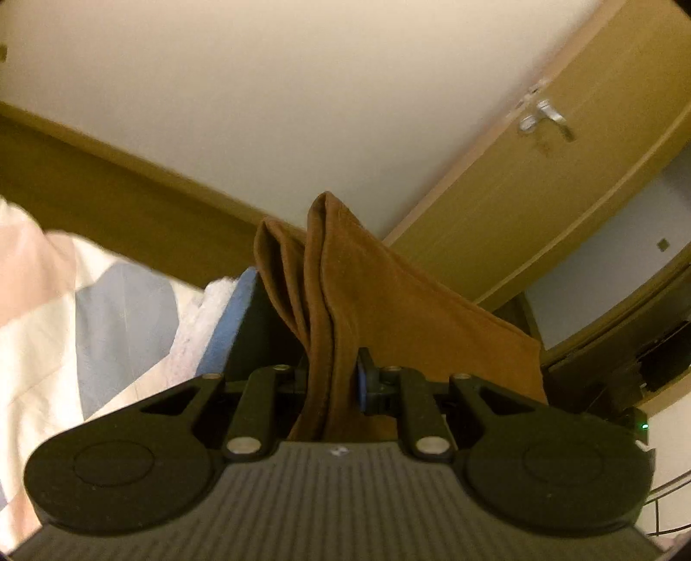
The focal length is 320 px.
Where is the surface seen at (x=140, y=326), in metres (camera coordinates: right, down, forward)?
(-0.196, 0.045, 0.271)

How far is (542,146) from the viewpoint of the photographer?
2.311ft

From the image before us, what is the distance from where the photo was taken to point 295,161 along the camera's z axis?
1.044m

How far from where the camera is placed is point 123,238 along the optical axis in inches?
37.03

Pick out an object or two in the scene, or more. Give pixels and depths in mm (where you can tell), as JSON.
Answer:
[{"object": "patterned bedcover", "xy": [87, 311], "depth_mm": 239}, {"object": "wooden door", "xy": [540, 143], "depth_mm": 696}, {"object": "brown garment", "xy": [372, 302]}]

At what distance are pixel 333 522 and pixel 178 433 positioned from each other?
0.039m

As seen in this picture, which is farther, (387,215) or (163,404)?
(387,215)

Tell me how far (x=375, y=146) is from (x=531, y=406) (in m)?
1.045

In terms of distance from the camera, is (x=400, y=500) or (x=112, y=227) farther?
(x=112, y=227)

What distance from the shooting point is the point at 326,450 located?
6.0 cm

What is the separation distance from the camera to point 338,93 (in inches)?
33.57

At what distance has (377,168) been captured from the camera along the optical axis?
42.03 inches

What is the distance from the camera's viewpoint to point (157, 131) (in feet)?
2.972

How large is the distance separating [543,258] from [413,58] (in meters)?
0.865

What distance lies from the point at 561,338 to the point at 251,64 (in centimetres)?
243.1

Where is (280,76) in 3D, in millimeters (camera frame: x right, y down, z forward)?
(-180, -593, 802)

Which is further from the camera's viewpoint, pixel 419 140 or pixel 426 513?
pixel 419 140

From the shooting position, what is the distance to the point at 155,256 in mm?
989
